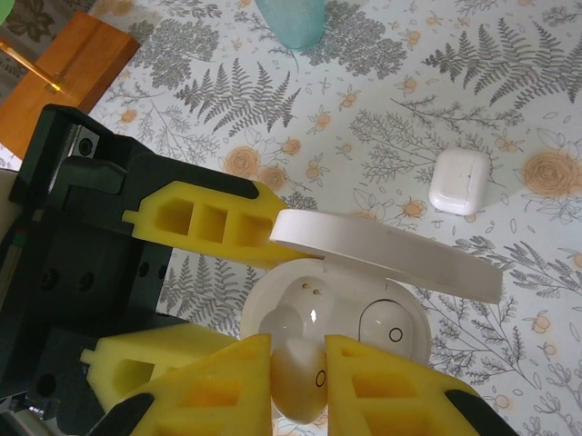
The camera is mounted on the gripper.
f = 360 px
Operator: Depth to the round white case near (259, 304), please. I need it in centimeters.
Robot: 10.1 cm
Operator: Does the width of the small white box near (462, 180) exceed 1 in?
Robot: yes
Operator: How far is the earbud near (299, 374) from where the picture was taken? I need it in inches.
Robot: 3.5 in
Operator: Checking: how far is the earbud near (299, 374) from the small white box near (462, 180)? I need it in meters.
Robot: 0.267 m
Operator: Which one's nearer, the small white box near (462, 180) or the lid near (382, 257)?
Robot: the lid
